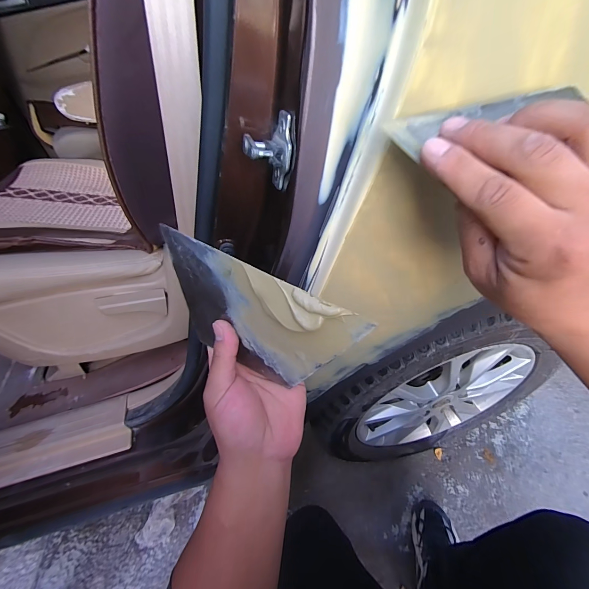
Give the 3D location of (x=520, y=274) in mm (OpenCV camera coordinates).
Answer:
(126, -11, 164)

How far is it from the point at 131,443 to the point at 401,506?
0.715m

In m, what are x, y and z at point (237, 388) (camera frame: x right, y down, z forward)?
(-0.047, 0.077, 0.243)

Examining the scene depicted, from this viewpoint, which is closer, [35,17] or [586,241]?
[586,241]

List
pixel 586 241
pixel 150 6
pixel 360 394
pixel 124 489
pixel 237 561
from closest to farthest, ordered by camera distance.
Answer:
pixel 586 241, pixel 237 561, pixel 150 6, pixel 360 394, pixel 124 489

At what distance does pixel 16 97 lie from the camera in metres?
1.213

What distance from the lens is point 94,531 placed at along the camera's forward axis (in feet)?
2.729

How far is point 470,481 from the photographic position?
829 mm

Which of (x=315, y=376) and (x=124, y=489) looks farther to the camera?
(x=124, y=489)

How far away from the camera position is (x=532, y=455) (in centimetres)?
85.9

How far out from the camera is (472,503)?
0.795 meters

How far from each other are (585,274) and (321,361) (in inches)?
6.43

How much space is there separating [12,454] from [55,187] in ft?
1.962

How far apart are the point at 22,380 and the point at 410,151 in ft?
3.344

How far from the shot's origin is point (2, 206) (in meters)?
0.643

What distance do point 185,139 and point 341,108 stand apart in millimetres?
220

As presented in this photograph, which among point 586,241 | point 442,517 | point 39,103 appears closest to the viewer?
point 586,241

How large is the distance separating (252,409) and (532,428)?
1.068 metres

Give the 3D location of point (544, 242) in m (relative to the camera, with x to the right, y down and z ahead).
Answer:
(0.126, -0.026, 0.147)

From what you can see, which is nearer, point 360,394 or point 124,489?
point 360,394

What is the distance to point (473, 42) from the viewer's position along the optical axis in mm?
193

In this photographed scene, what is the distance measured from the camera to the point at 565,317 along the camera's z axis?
0.173m

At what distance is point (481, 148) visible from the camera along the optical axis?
0.163 meters
